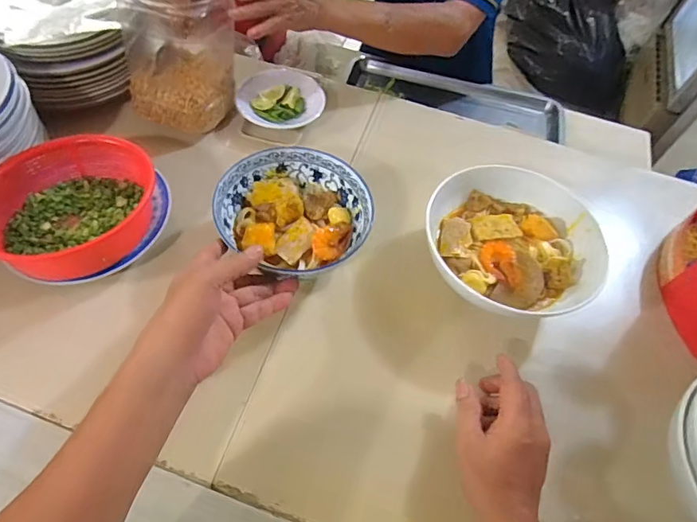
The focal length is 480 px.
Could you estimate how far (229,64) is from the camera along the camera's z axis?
2.077ft

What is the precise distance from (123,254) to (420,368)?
34.2 cm

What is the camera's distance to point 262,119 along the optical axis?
660 millimetres

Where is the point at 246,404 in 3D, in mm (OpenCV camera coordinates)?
(-103, 144, 471)

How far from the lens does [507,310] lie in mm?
518

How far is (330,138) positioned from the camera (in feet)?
2.224

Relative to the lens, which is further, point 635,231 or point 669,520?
point 635,231

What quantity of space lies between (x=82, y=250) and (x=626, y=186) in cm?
67.9

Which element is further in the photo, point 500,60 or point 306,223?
point 500,60

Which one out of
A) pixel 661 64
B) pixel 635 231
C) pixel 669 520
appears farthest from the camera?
pixel 661 64

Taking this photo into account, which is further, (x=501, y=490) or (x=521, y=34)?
(x=521, y=34)

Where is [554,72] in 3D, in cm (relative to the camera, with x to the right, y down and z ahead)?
(91.7, -84.5, 223.2)

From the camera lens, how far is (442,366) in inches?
20.66

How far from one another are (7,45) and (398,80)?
0.782 metres

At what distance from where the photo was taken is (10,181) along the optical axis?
529 mm

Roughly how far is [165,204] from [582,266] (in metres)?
0.488

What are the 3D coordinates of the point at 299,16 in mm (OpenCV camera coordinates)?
(-64, -312, 606)

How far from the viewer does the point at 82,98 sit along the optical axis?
0.619m

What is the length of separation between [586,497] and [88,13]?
0.805 meters

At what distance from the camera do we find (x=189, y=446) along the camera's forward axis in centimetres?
44.5

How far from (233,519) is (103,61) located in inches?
23.10

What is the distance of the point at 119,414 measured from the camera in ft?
1.098

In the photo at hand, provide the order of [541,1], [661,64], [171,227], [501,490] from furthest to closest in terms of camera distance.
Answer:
[541,1], [661,64], [171,227], [501,490]
